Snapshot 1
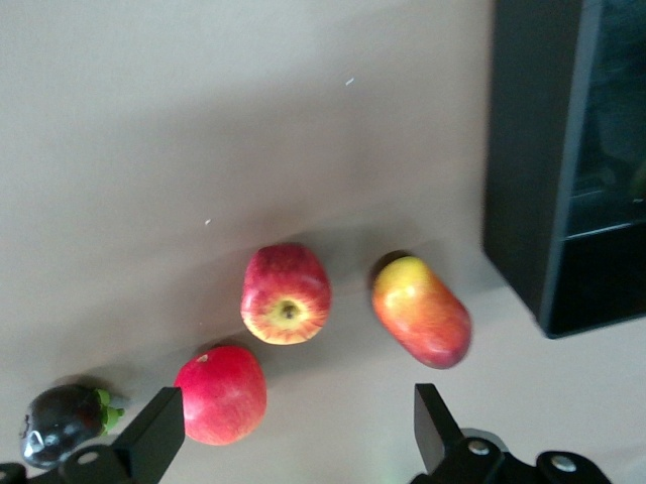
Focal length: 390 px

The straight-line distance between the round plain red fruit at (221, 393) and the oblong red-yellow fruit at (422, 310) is 167 mm.
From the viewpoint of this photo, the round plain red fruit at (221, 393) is 300 mm away.
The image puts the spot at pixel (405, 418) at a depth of 438 mm.
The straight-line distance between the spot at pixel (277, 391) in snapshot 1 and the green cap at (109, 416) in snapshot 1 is 149 mm.
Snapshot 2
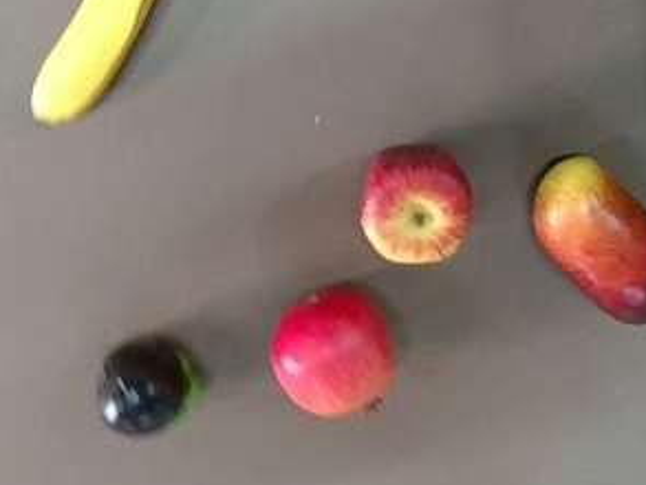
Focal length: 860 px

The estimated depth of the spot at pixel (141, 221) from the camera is 556 mm.
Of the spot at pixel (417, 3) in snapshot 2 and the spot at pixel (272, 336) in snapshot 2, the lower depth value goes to the spot at pixel (417, 3) in snapshot 2.
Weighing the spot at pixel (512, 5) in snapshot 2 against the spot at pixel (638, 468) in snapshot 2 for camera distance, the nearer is the spot at pixel (512, 5) in snapshot 2.
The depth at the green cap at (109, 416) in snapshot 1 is 339 mm.
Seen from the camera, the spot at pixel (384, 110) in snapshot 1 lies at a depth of 277 mm.
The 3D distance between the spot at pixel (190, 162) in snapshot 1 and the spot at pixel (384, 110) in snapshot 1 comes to 141 mm.
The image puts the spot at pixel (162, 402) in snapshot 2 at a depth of 559 mm.
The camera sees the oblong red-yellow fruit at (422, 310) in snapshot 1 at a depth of 301 mm.
